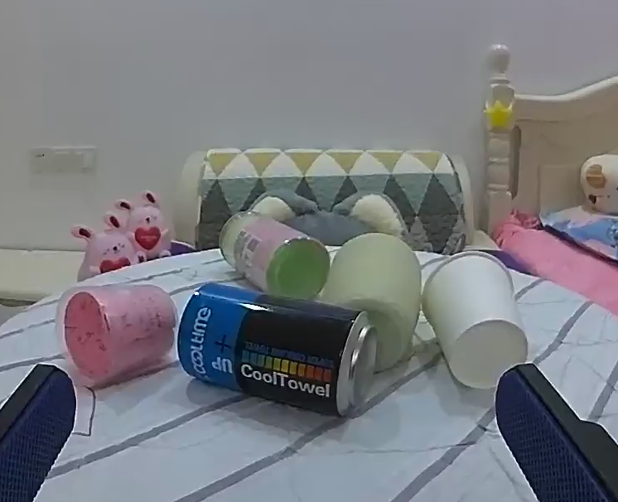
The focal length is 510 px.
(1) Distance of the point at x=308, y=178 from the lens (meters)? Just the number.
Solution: 1.24
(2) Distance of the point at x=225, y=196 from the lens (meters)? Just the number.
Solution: 1.23
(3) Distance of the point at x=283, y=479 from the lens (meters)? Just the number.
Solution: 0.23
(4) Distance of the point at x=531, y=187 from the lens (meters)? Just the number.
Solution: 1.35
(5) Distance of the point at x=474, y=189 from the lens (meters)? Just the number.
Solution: 1.38
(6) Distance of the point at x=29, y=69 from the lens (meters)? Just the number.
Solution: 1.37
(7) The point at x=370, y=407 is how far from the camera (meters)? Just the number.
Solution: 0.29
